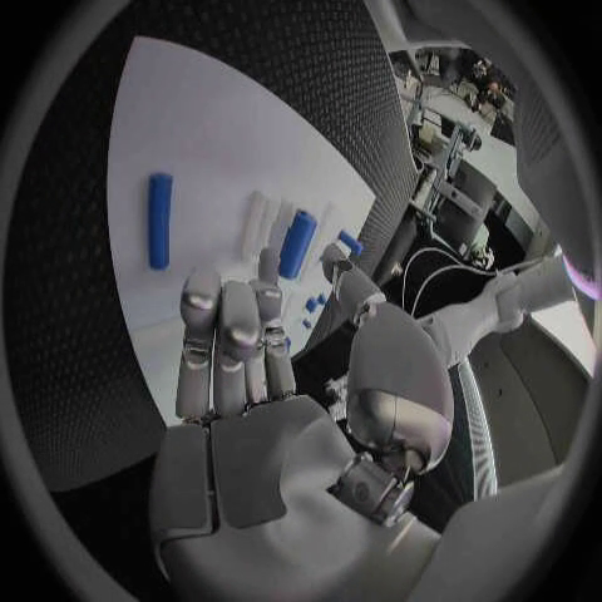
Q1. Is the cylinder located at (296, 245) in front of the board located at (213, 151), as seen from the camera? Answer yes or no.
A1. no

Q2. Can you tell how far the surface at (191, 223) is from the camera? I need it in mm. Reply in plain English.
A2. The surface at (191, 223) has a depth from the camera of 105 millimetres.

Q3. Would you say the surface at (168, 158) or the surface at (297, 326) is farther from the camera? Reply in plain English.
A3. In this photo, of the surface at (168, 158) and the surface at (297, 326), the more distant one is the surface at (297, 326).

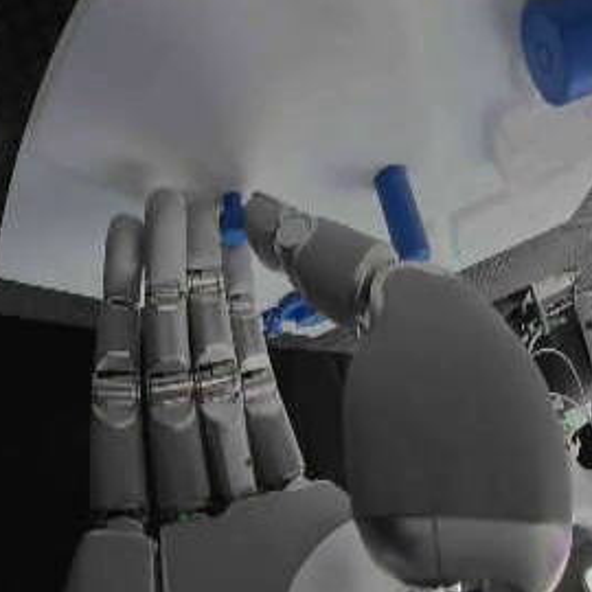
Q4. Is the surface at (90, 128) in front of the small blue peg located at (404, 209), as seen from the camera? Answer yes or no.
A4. yes

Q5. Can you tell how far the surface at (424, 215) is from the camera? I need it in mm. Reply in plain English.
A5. The surface at (424, 215) has a depth from the camera of 196 millimetres.

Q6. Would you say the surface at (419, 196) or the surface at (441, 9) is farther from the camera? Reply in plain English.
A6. In this photo, of the surface at (419, 196) and the surface at (441, 9), the more distant one is the surface at (419, 196).

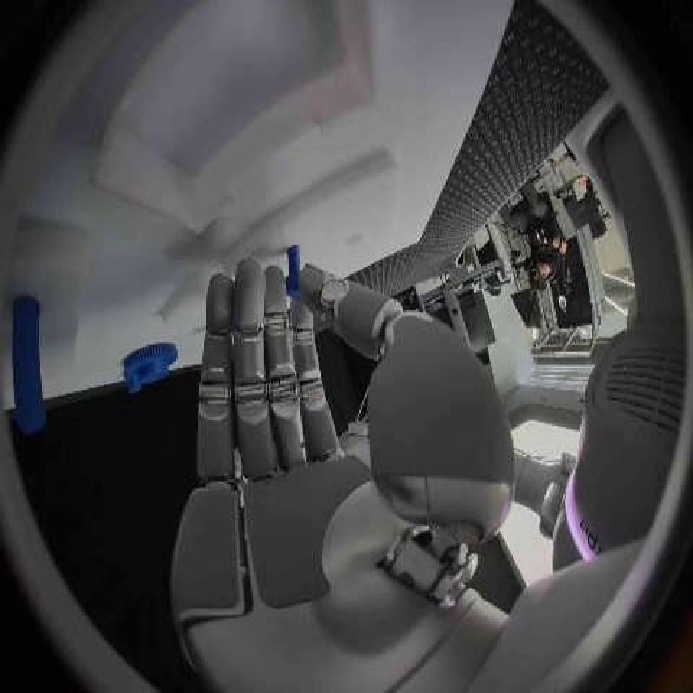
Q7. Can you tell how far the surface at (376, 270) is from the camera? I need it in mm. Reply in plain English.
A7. The surface at (376, 270) has a depth from the camera of 292 millimetres.

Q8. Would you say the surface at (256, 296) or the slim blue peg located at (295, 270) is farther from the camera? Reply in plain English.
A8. In this photo, of the surface at (256, 296) and the slim blue peg located at (295, 270), the more distant one is the slim blue peg located at (295, 270).

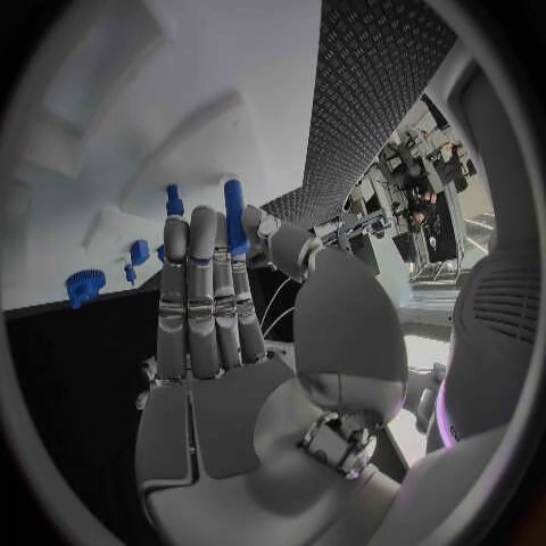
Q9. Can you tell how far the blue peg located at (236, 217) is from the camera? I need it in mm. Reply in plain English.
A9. The blue peg located at (236, 217) has a depth from the camera of 117 millimetres.

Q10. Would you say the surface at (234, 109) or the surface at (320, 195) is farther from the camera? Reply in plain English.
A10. In this photo, of the surface at (234, 109) and the surface at (320, 195), the more distant one is the surface at (320, 195).

